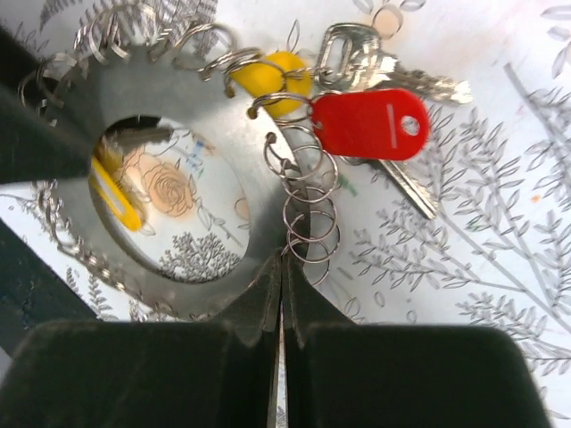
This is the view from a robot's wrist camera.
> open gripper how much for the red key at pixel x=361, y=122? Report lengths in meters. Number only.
0.022
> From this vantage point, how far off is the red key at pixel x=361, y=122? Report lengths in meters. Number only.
0.117
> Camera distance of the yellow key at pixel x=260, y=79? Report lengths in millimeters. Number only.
135
